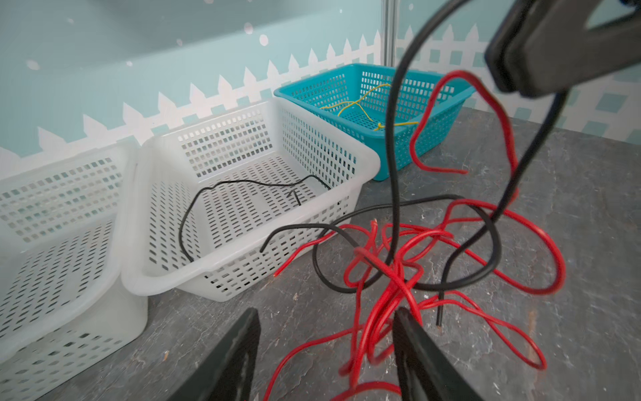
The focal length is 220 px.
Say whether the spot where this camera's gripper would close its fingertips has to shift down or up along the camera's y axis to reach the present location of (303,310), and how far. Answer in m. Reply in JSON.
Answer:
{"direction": "down", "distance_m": 0.070}

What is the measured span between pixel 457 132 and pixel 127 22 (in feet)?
2.119

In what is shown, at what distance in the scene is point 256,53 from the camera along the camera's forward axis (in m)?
0.513

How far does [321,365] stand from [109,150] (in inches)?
18.41

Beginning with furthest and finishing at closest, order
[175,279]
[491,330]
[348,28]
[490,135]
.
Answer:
1. [348,28]
2. [490,135]
3. [491,330]
4. [175,279]

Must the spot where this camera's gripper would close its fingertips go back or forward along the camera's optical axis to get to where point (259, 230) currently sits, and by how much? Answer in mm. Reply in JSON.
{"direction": "forward", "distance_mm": 98}

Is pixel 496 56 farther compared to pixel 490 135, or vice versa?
pixel 490 135

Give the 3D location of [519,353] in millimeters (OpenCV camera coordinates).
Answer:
(171, 130, 195)

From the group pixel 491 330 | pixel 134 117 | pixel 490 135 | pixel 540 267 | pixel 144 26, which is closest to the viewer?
pixel 491 330

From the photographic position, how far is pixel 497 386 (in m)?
0.181

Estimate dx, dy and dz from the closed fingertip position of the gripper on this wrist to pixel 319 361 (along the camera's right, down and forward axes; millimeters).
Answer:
(-4, 96, 115)

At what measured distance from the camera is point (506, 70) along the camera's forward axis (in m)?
0.064

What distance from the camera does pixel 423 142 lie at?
395mm

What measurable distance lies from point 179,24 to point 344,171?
41.1 cm

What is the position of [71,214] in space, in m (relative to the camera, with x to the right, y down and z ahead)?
(-0.435, 0.032, 0.386)

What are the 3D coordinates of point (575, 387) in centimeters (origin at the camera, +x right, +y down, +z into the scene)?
(19.6, 14.2, 17.5)

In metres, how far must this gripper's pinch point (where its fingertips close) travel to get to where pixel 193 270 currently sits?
0.126

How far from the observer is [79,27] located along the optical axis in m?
0.348

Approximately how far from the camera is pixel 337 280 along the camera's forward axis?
0.879 ft

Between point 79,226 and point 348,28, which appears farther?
point 348,28

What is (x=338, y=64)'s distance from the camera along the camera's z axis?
2.157ft

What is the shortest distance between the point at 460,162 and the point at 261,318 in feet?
1.298

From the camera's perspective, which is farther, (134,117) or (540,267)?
(134,117)

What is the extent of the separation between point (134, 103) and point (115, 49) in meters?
0.081

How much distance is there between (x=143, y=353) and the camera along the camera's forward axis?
23.5 centimetres

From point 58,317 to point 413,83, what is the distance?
1.969 feet

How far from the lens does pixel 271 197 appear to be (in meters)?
0.396
